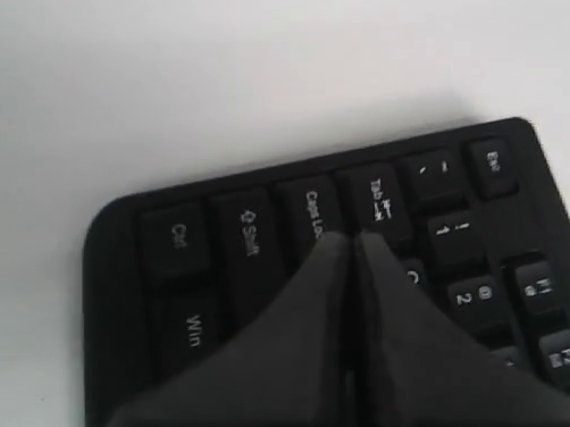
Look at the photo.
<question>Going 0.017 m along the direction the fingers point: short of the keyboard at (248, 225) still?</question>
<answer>Yes.</answer>
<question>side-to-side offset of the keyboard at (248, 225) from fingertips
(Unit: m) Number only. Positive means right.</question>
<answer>-0.028</answer>
